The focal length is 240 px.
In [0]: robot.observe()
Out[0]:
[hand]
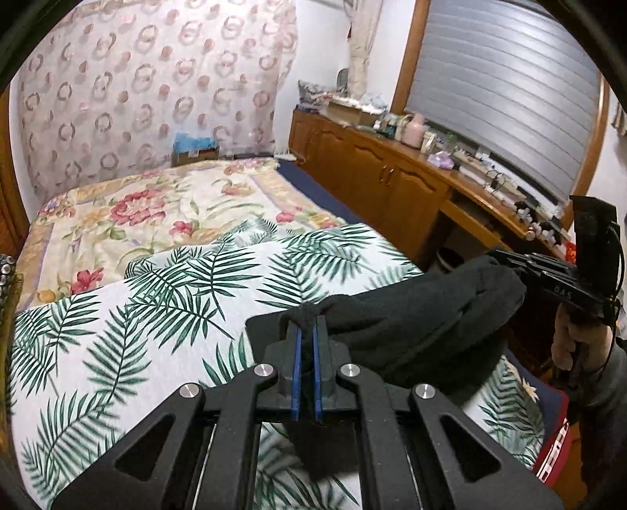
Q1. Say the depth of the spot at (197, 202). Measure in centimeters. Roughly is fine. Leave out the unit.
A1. 81

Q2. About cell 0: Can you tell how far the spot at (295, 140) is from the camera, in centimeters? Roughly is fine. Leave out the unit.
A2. 187

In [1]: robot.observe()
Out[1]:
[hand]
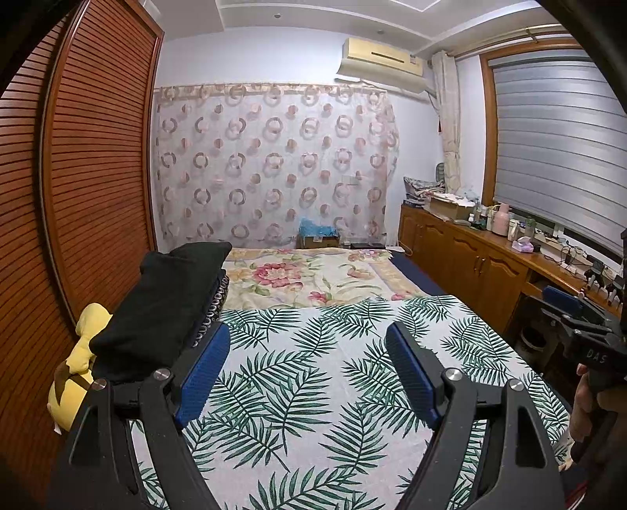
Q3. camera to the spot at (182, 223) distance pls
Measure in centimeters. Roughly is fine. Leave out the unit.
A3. 191

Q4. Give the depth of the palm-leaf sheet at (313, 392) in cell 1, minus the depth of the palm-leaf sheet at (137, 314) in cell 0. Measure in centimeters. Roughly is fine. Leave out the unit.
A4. 10

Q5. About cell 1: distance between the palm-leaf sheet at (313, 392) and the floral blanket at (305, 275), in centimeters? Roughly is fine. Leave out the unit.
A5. 91

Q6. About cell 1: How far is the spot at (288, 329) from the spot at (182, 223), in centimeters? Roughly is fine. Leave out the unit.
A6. 189

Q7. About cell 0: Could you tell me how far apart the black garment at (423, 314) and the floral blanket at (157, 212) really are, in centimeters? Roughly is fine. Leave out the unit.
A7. 87

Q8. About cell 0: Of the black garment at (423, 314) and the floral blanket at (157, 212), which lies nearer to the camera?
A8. black garment

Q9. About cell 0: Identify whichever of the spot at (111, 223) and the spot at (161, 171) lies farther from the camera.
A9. spot at (161, 171)

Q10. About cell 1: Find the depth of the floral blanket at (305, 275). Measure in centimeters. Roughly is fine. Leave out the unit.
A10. 119

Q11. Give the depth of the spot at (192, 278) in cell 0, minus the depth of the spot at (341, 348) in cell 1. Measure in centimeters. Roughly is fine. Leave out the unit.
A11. -13

